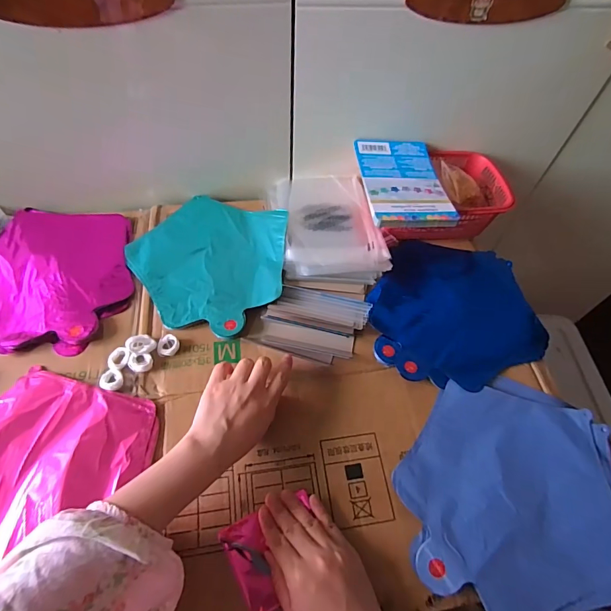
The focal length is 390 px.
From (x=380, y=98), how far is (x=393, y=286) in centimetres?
32.5

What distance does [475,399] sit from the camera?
48.3 centimetres

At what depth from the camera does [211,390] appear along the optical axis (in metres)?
0.42

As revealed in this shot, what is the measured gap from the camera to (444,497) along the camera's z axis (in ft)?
1.38

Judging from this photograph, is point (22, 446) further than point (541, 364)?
No

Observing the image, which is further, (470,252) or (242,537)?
(470,252)

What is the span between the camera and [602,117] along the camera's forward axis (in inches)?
47.57

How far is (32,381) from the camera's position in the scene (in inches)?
18.48

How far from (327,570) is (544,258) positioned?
1.44 m

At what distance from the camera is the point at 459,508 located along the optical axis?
0.42 meters

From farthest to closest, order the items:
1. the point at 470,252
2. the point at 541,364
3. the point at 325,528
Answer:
1. the point at 470,252
2. the point at 541,364
3. the point at 325,528

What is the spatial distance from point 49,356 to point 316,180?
0.48m

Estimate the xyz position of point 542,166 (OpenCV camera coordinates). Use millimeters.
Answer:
(435, -254, 724)

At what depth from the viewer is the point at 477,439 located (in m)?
0.46

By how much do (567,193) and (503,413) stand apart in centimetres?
119.1

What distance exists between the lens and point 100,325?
523 mm

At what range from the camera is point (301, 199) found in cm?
65.5

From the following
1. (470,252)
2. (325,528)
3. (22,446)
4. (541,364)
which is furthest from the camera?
(470,252)

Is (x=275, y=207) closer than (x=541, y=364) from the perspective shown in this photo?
No

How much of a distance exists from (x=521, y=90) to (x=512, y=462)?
22.16 inches

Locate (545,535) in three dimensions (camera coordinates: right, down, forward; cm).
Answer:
(25.0, 23.9, 41.1)

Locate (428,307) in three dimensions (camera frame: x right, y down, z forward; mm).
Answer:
(174, 3, 559)

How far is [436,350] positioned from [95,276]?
18.76 inches
